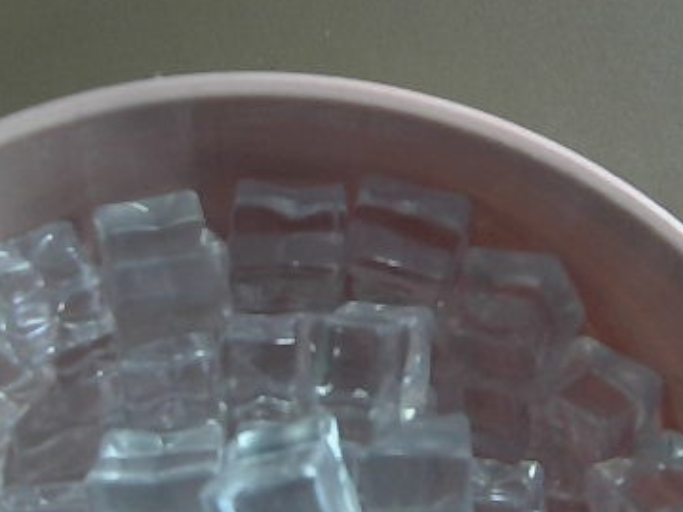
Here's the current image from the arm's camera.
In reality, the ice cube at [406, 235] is 2.3 cm wide.
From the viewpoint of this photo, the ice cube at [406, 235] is 17.7 cm away.
